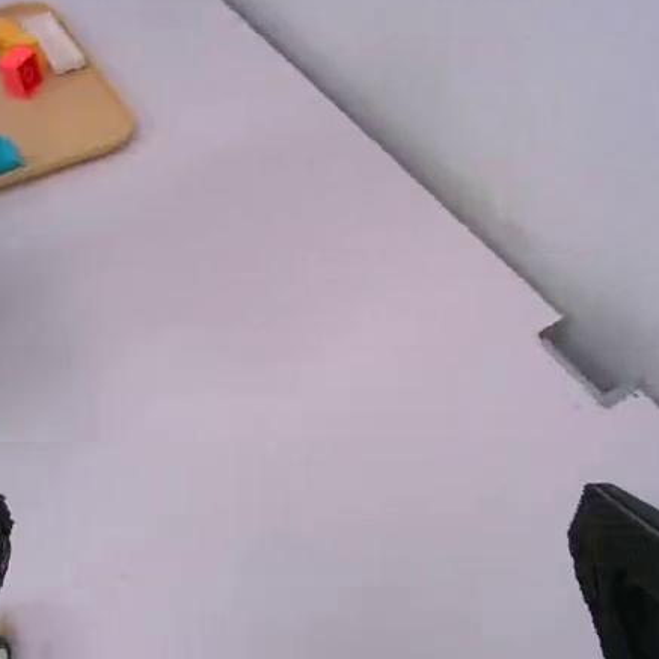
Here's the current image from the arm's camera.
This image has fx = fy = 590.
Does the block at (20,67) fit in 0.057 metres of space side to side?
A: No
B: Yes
B: Yes
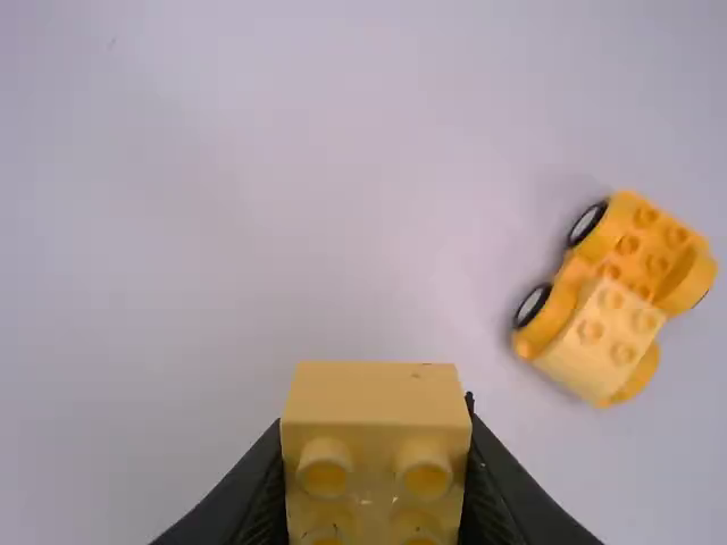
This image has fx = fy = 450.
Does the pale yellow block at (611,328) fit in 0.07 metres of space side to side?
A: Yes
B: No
A: Yes
